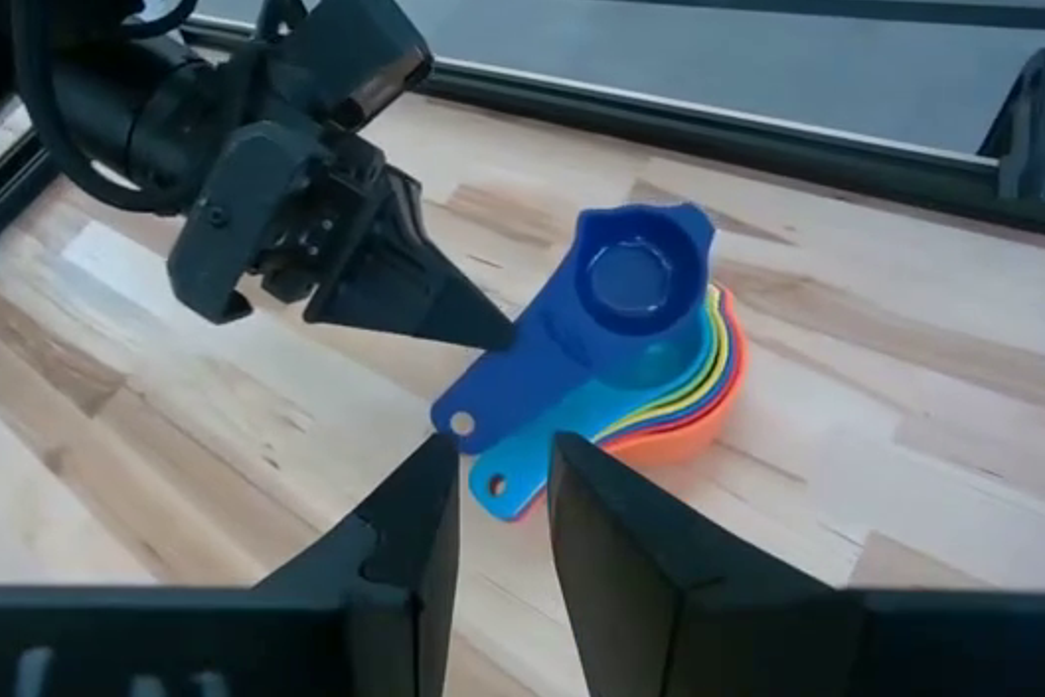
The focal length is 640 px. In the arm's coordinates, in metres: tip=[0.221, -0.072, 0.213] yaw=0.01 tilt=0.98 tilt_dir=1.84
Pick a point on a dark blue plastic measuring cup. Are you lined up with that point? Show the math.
Dark blue plastic measuring cup: pixel (597, 307)
Going straight down, the gripper lands at: (647, 650)
Gap right in the picture ≈ 0.011 m (measured parallel to the ground, though from here the point appears left of the landing spot)
Gap up in the picture ≈ 0.103 m
Picture right, in the arm's axes = (cos(yaw), sin(yaw)) = (cos(0.01), sin(0.01)) = (1.000, 0.010)
Picture up, in the arm's axes = (-sin(yaw), cos(yaw)) = (-0.010, 1.000)
Move = gap right * picture right + gap up * picture up = 0.011 * (1.000, 0.010) + 0.103 * (-0.010, 1.000) = (0.010, 0.103) m
Goal = tip + move = (0.221, -0.072) + (0.010, 0.103) = (0.231, 0.031) m
Distance to move = sqrt(0.010^2 + 0.103^2) = 0.103 m
Lined up (within 0.02 m)? 0.103 >= 0.02, so no
